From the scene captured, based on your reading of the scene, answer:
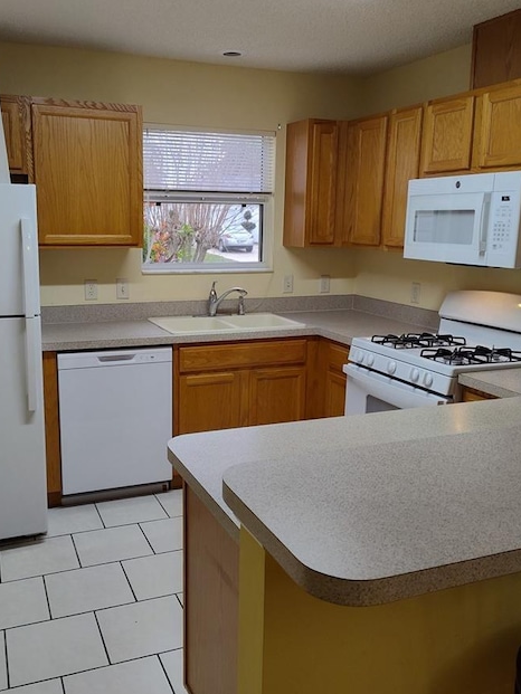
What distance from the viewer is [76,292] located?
12.3 ft

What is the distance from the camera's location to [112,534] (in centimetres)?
312

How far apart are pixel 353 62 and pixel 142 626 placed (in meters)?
3.28

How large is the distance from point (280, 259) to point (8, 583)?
258 centimetres

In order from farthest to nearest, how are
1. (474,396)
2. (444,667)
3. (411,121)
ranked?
(411,121) → (474,396) → (444,667)

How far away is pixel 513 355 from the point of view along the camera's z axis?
2.98 m

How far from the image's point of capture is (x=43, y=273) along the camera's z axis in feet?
12.0

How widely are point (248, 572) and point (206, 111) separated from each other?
131 inches

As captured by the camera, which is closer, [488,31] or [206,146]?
[488,31]

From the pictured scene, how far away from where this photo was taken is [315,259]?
445cm

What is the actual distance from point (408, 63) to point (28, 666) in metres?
3.69

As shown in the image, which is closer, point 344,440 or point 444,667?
point 444,667

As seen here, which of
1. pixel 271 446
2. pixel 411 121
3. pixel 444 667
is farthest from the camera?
pixel 411 121

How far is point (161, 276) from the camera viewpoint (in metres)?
3.99

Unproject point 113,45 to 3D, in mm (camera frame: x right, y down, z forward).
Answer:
(-799, -1638, 3469)

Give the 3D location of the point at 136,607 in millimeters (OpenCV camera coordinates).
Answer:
(-493, 1037, 2549)

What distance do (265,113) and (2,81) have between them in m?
1.58

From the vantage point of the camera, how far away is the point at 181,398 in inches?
139

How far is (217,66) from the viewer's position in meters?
3.93

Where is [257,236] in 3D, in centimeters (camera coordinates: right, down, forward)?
(-2, -74, 432)

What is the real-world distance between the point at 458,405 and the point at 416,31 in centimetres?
209

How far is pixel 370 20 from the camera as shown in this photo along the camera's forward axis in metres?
3.05
